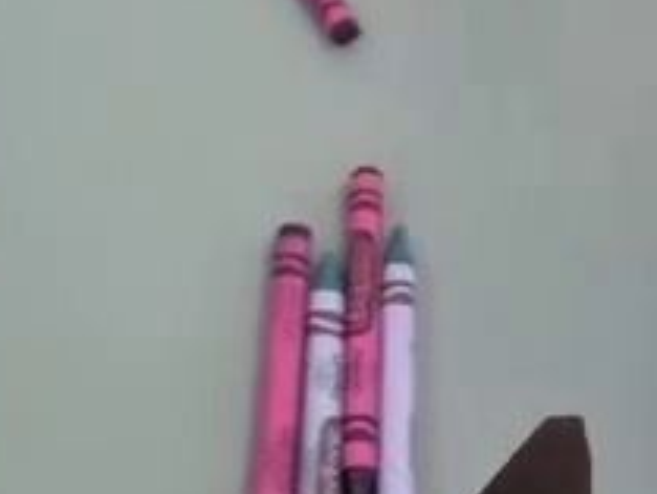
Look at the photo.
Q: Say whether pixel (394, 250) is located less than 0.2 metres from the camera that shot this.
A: no
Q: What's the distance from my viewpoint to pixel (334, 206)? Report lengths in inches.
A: 10.1 inches
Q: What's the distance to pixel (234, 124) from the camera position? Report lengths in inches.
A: 10.4 inches
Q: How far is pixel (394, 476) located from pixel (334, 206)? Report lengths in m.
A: 0.073 metres
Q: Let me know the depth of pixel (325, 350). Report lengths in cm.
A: 22.9 centimetres
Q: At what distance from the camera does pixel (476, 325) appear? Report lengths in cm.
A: 24.8 centimetres
